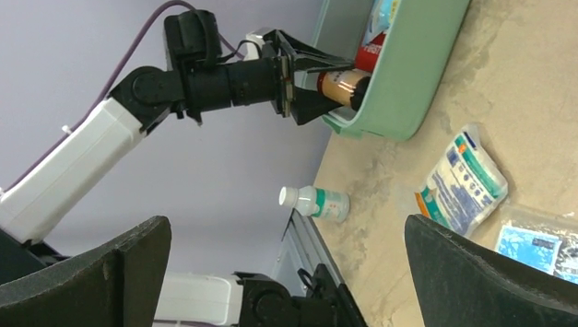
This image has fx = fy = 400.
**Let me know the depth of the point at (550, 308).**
Approx. 0.065 meters.

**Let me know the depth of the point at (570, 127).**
Approx. 0.294 meters.

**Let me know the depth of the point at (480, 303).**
Approx. 0.089 meters.

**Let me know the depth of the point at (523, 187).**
Approx. 0.320 meters.

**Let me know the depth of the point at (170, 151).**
Approx. 0.720 meters.

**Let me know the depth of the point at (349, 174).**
Approx. 0.620 meters.

